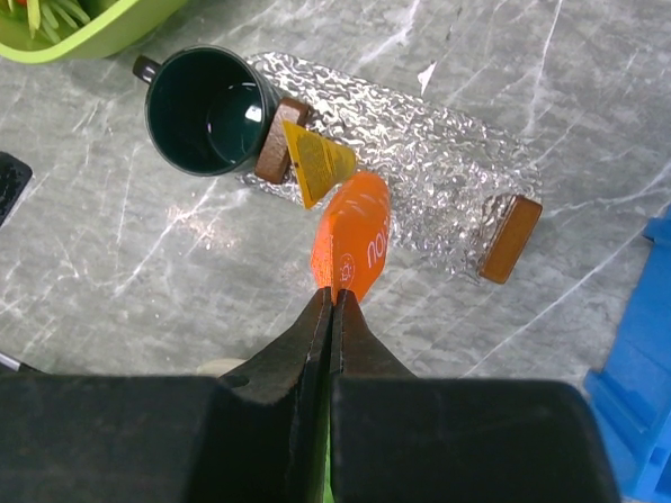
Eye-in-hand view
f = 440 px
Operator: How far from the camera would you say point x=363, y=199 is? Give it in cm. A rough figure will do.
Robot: 20 centimetres from the camera.
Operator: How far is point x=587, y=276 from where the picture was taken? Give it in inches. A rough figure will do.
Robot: Somewhere near 14 inches.
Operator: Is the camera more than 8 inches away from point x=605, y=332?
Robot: Yes.
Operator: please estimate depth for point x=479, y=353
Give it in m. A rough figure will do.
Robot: I'd say 0.39 metres.
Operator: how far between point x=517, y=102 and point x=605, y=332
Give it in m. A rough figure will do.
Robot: Somewhere around 0.21 metres.
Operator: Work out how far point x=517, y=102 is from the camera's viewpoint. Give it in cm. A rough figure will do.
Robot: Close to 35 centimetres.
